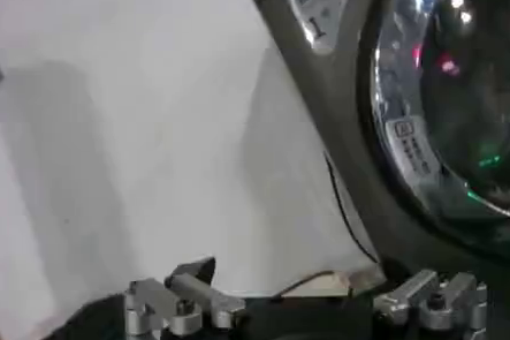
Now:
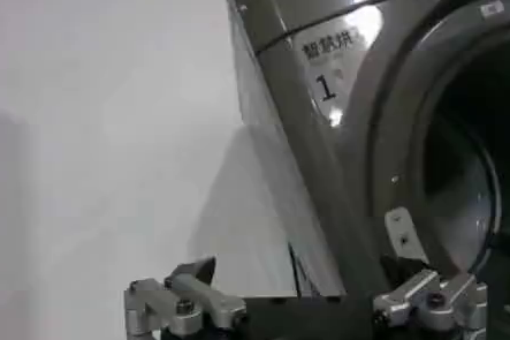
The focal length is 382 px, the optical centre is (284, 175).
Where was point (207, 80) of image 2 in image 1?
[233, 1]
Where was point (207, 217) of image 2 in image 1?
[250, 133]
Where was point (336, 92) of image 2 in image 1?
[326, 31]
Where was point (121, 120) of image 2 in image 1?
[162, 52]
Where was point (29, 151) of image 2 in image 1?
[91, 91]
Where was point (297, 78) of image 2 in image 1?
[292, 23]
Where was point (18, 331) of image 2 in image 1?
[116, 236]
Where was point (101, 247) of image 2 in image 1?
[166, 167]
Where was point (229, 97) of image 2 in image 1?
[256, 16]
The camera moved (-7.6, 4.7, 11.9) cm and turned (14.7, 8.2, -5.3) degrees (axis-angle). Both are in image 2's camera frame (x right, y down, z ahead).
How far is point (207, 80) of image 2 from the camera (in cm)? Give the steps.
Match in image 1: (233, 1)
Lens distortion: small
Without the rotation = (233, 1) rotated by (-14.7, -8.2, 5.3) degrees = (193, 100)
Shift in y = 100 - 80 = 20 px
Pixels from centre = 100 - 175 = -75 px
Depth = (focal length * move down - pixels from centre * move ahead) / shift = (382 * 4.7 - (-75) * 11.9) / 20 = (1795.4 - (-892.5)) / 20 = 2687.9 / 20 = 134.4 cm
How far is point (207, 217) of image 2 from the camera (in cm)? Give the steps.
Match in image 1: (250, 133)
Lens distortion: small
Without the rotation = (250, 133) rotated by (-14.7, -8.2, 5.3) degrees = (193, 226)
Shift in x = 193 - 207 = -14 px
Pixels from centre = 193 - 284 = -91 px
Depth = (focal length * move right - pixels from centre * move ahead) / shift = (382 * (-7.6) - (-91) * 11.9) / (-14) = (-2903.2 - (-1082.9)) / (-14) = -1820.3 / (-14) = 130.0 cm
